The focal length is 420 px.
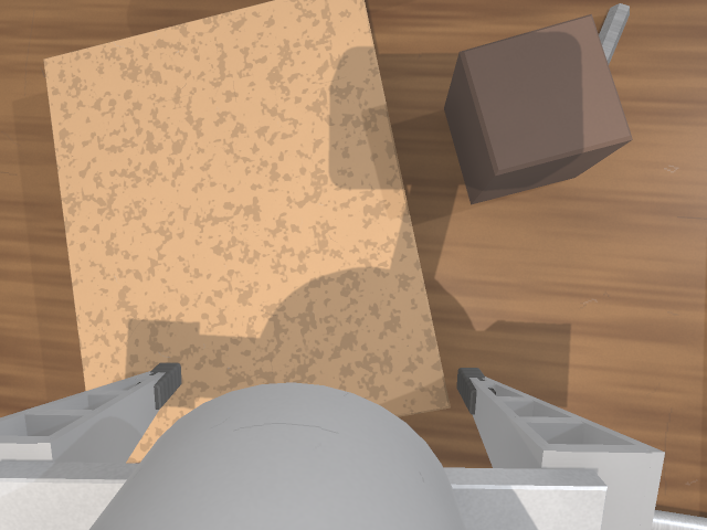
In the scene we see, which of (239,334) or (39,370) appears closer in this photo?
(239,334)

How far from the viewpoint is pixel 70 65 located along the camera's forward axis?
0.17 m

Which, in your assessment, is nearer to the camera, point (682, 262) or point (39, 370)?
point (682, 262)

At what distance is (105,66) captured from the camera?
17.2 cm

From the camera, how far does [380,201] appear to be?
0.516 feet

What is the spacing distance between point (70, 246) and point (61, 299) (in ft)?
0.12

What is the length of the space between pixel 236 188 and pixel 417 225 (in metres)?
0.07

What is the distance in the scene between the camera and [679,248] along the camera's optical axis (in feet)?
0.54

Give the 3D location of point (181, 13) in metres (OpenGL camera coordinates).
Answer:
(-0.080, 0.117, -0.194)

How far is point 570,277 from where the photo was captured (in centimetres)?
16.8

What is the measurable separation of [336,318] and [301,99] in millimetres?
87

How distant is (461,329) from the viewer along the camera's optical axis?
0.17 metres

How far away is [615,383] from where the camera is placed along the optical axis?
0.16 meters

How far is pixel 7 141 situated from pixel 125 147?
0.254 feet

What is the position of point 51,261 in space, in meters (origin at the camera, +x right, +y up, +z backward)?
(-0.138, 0.002, -0.190)

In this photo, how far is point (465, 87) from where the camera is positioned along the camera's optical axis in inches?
5.51

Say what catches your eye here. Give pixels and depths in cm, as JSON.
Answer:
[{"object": "block", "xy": [534, 109], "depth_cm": 13.2}, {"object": "box", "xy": [242, 211], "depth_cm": 16.2}]
